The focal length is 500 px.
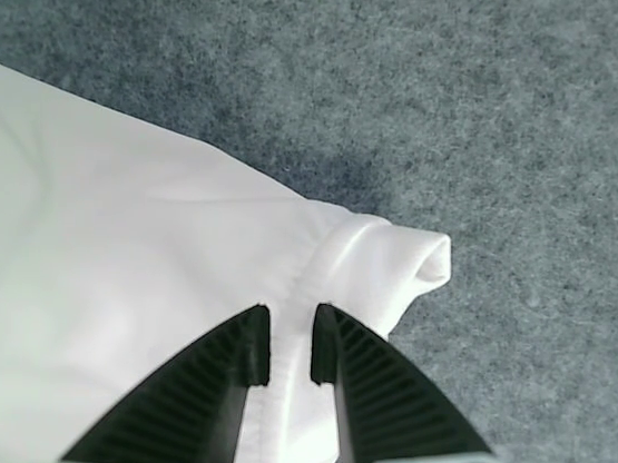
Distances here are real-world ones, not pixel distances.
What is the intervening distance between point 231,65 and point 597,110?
122 mm

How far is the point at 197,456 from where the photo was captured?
0.081m

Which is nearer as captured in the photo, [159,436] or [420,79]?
[159,436]

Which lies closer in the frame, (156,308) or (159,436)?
(159,436)

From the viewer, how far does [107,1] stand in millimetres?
163

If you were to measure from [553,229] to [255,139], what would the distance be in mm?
104

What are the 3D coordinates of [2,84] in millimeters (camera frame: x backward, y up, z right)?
(-159, 46, -95)

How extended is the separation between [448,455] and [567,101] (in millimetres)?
134

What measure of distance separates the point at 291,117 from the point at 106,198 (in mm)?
63

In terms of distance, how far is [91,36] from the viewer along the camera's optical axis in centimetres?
16.4

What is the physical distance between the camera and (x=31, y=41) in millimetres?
164

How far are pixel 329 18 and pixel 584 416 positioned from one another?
15.9 centimetres

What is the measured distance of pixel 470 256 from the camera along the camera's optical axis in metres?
0.169

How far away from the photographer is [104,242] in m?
0.154

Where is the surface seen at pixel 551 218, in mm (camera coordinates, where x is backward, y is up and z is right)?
(-169, 4, 81)

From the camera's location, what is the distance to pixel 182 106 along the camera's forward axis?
165 millimetres

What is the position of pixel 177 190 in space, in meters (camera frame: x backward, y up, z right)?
(-0.155, 0.012, -0.040)

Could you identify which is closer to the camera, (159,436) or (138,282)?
(159,436)

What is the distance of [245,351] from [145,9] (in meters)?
0.118

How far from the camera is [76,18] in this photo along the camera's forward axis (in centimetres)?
16.3

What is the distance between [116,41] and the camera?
0.164 m
